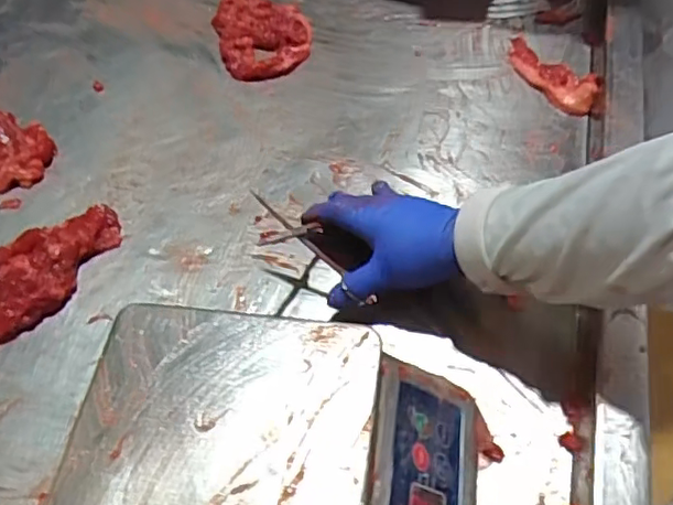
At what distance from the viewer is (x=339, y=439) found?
411 mm

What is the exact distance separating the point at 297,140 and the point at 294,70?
0.107 metres

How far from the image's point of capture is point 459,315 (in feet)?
1.948

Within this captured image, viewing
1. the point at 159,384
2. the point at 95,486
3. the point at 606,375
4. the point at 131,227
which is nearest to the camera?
the point at 95,486

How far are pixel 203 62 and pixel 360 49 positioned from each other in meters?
0.191

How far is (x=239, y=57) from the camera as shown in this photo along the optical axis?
780mm

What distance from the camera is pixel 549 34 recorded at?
781 millimetres

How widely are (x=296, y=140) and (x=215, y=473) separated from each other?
42.3 centimetres

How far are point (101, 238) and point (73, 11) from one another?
1.196ft

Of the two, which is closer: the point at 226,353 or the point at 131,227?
the point at 226,353

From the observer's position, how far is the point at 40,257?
2.011 ft

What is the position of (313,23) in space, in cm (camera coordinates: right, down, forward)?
(-2.8, -28.0, 81.5)

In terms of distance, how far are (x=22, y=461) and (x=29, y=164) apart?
1.034 ft

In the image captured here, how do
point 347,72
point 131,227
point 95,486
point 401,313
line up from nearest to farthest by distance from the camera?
point 95,486, point 401,313, point 131,227, point 347,72

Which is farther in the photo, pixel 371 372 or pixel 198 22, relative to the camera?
pixel 198 22

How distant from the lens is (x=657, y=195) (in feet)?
1.394

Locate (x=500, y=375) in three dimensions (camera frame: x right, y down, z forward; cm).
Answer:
(13.6, 10.2, 55.6)

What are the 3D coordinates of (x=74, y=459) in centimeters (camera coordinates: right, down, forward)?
(-16.1, 12.7, 40.4)

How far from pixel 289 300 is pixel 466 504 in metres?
0.239

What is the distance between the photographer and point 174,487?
0.391 metres

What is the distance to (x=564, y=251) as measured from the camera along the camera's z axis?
0.472m

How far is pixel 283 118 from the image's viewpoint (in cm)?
74.2
